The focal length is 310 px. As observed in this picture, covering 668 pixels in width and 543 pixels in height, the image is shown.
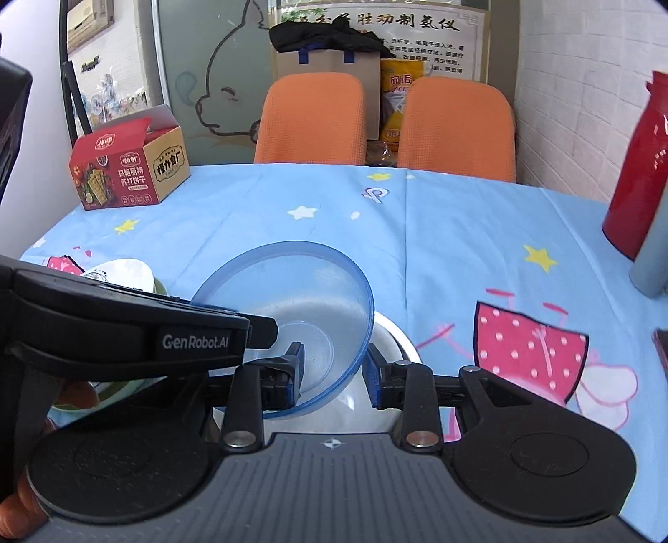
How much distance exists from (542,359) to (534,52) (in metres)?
1.16

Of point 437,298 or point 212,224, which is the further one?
point 212,224

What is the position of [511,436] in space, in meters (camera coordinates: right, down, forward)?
(0.037, 0.035, 0.051)

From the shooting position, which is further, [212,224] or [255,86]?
[255,86]

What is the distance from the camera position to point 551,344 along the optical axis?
0.22 meters

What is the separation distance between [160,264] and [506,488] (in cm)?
38.0

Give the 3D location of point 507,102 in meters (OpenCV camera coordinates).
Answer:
(0.529, -0.521, 0.743)

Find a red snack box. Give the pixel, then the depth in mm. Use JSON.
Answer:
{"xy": [125, 167], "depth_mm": 418}

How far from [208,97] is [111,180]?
1.23 m

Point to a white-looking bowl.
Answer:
(388,347)

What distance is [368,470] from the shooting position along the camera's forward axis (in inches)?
1.87

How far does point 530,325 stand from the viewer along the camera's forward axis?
240 millimetres

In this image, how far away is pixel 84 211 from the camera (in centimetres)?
48.0

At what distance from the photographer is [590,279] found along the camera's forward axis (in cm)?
27.9

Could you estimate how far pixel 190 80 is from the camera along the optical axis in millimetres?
1307

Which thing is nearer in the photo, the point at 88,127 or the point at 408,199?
the point at 408,199

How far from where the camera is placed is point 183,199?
1.526 ft

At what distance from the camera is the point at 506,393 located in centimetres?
7.3

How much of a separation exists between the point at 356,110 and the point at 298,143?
0.700ft
